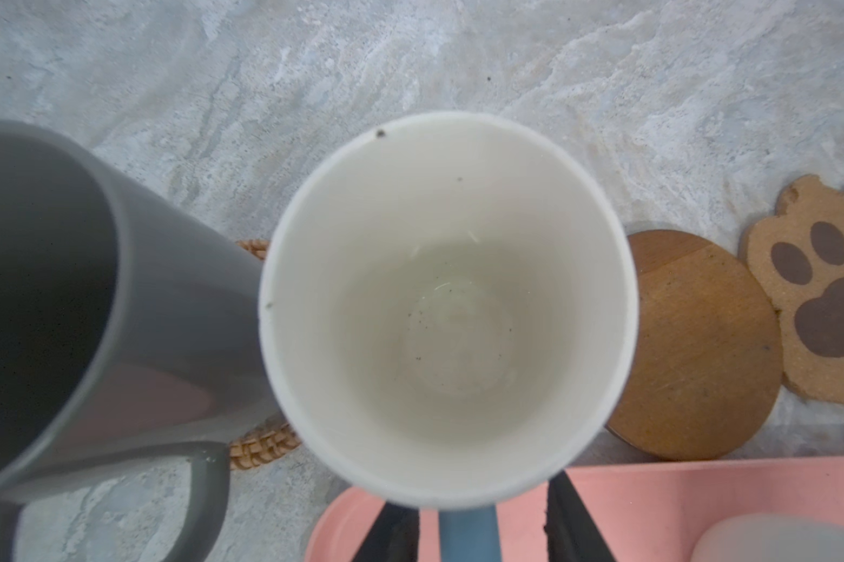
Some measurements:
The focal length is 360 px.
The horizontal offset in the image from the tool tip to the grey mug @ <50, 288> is 13.3cm left.
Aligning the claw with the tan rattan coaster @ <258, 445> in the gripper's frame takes 10.3cm left and 5.5cm down.
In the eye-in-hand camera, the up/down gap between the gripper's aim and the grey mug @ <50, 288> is 3.5cm up.
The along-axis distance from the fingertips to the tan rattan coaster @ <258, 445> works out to 6.4cm.
